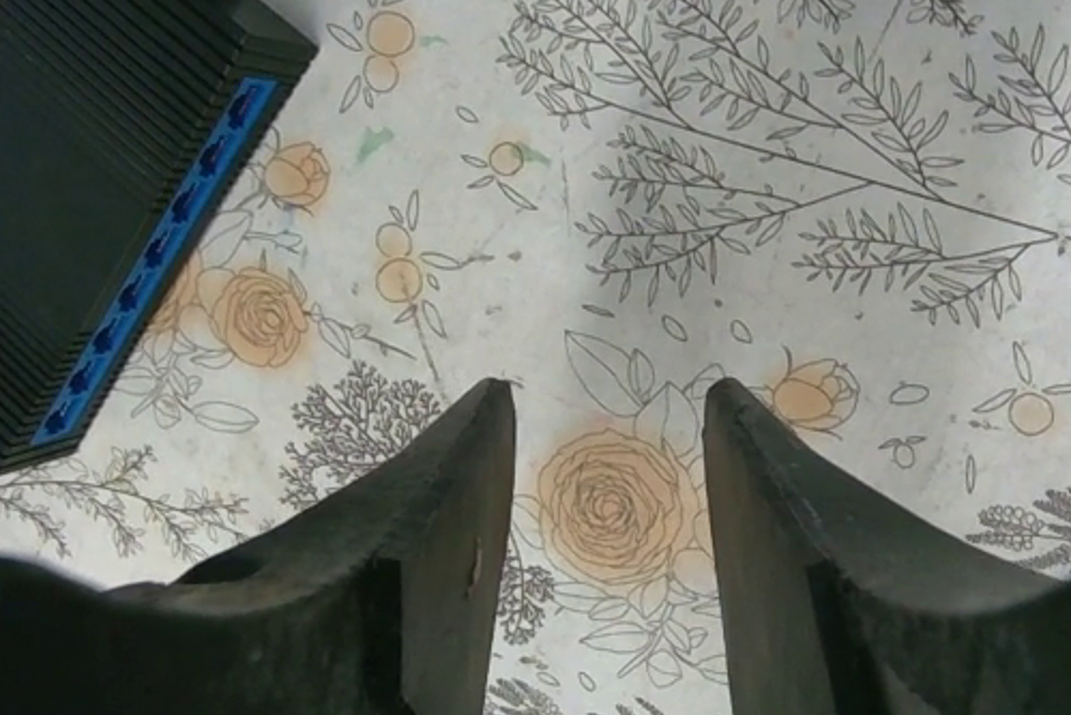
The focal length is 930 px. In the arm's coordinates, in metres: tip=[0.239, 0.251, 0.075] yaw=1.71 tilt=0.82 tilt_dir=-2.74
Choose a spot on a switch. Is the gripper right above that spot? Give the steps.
Switch: at (59, 168)
Going straight down, the gripper lands at: (690, 337)
Gap right in the image ≈ -0.152 m
Gap up in the image ≈ 0.040 m
Image right, in the arm's axes = (cos(yaw), sin(yaw)) = (cos(1.71), sin(1.71)) = (-0.139, 0.990)
Image up, in the arm's axes = (-sin(yaw), cos(yaw)) = (-0.990, -0.139)
Move = gap right × image right + gap up × image up = -0.152 × (-0.139, 0.990) + 0.040 × (-0.990, -0.139) = (-0.018, -0.156) m
Goal = tip + move = (0.239, 0.251) + (-0.018, -0.156) = (0.221, 0.095) m
Length of the move = √((-0.018)² + (-0.156)²) = 0.157 m
Lined up (within 0.02 m)? 0.157 ≥ 0.02, so no
